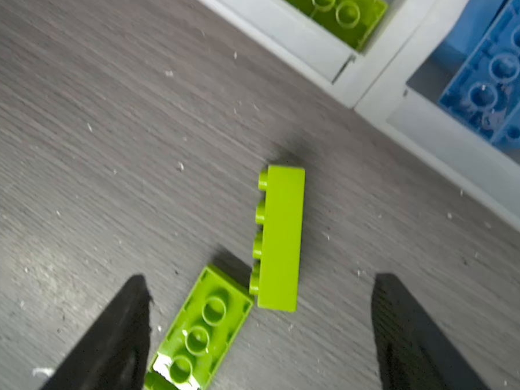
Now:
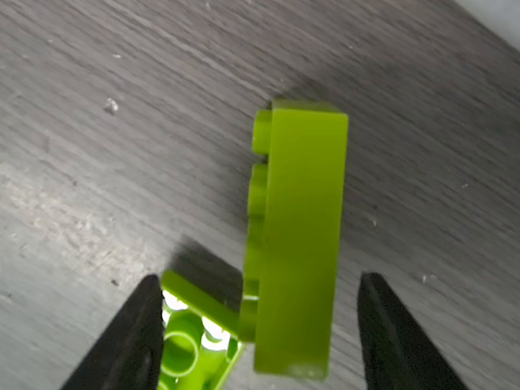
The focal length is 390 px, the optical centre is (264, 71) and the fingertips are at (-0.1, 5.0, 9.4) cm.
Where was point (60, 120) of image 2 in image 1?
[151, 175]
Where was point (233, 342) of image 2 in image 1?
[246, 304]
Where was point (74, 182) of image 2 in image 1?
[156, 211]
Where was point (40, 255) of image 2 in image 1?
[134, 255]
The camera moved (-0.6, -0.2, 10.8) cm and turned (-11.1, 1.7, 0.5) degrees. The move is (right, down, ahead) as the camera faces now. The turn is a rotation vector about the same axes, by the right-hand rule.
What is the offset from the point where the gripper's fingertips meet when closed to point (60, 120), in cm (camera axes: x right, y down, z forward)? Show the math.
In image 1: (151, 175)
Lens distortion: small
Corrected for the turn = (151, 175) rotated by (11.1, -1.7, -0.5) degrees = (143, 99)
Parallax in x = 143 − 60 = 83 px
Pixels from centre = 143 − 264 = -121 px
Depth = (focal length × move right − pixels from centre × move ahead) / parallax = (390 × (-0.6) − (-121) × 10.8) / 83 = (-234 − (-1306.8)) / 83 = 1072.8 / 83 = 12.9 cm
Right of the camera = (x − centre x) × depth / focal length = (60 − 264) × 12.9 / 390 = -6.7 cm
Down from the camera = (y − centre y) × depth / focal length = (120 − 71) × 12.9 / 390 = 1.6 cm
From the fingertips = (right, down, depth) − fingertips = (-6.7, 1.6, 12.9) − (-0.1, 5.0, 9.4) = (-6.6, -3.4, 3.5) cm
Between the fingers? no
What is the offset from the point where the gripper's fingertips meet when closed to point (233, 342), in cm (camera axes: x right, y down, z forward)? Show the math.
In image 1: (246, 304)
Lens distortion: small
Corrected for the turn = (246, 304) rotated by (11.1, -1.7, -0.5) degrees = (238, 212)
Parallax in y = 212 − 342 = -130 px
Pixels from centre = 212 − 71 = 141 px
Depth = (focal length × move down − pixels from centre × move ahead) / parallax = (390 × (-0.2) − 141 × 10.8) / (-130) = (-78 − 1522.8) / (-130) = -1600.8 / (-130) = 12.3 cm
Right of the camera ≈ -1.0 cm
Down from the camera ≈ 8.0 cm
From the fingertips = (right, down, depth) − fingertips = (-1.0, 8.0, 12.3) − (-0.1, 5.0, 9.4) = (-0.9, 3.0, 2.9) cm
Between the fingers? no
